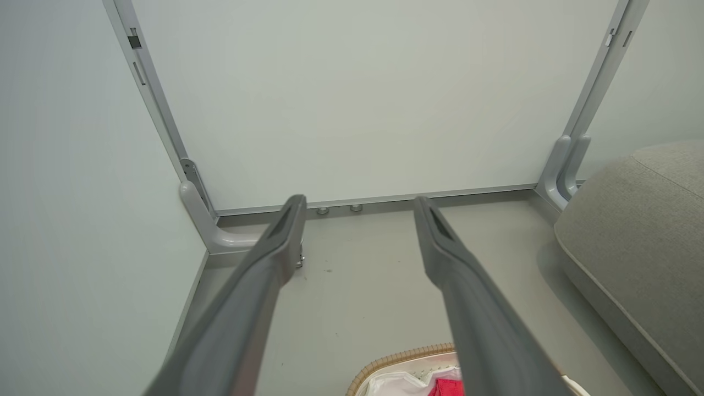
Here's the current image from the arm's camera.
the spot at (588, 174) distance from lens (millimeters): 815
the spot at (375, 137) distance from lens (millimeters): 640
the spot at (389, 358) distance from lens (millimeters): 354
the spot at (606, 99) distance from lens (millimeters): 667
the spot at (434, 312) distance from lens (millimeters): 564
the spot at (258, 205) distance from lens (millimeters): 708
